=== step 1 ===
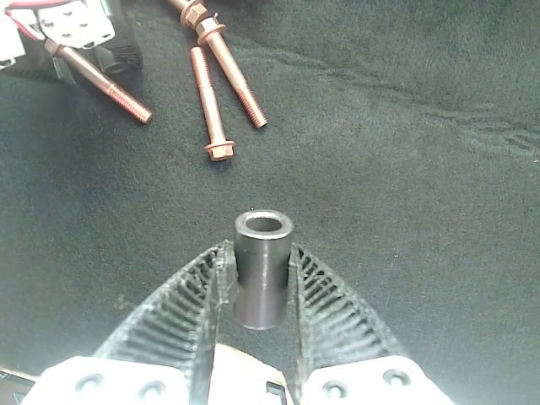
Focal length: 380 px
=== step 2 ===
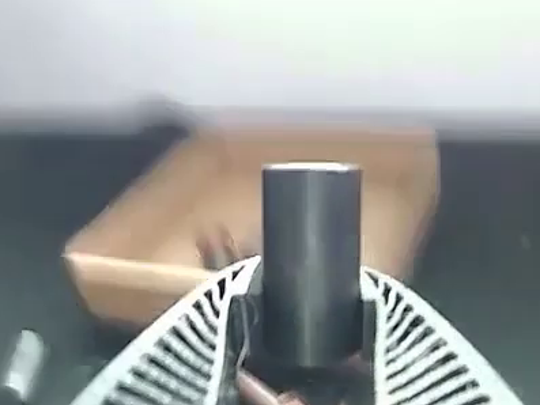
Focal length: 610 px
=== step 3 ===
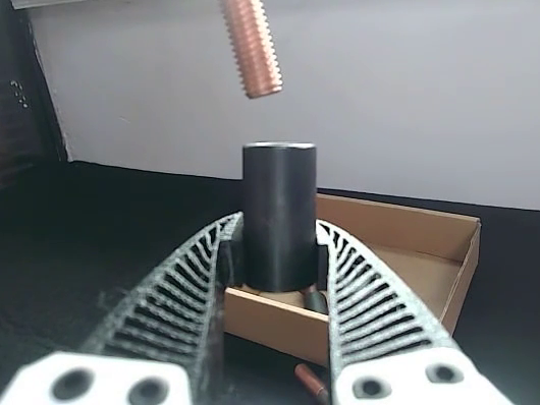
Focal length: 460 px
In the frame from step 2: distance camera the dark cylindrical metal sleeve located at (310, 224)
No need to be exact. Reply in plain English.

It's roughly 11 cm from the lens.

